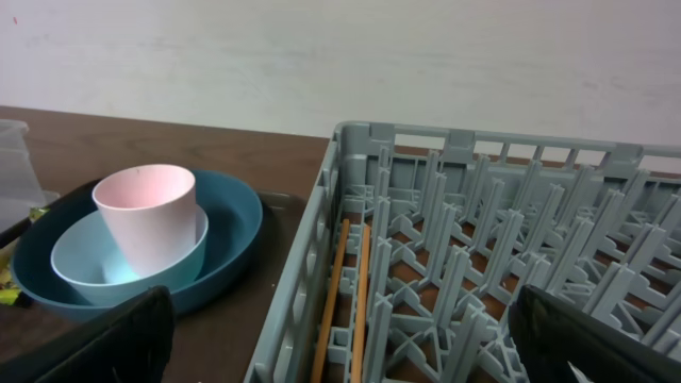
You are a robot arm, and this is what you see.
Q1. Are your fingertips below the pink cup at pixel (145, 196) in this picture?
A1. yes

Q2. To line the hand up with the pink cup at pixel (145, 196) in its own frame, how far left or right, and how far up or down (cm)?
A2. left 17 / down 6

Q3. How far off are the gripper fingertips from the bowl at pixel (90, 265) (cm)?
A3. 29

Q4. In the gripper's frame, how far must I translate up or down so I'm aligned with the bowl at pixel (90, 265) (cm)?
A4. down 11

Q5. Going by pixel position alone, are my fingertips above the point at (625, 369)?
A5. yes

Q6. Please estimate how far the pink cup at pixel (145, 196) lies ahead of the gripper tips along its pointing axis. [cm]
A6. 21

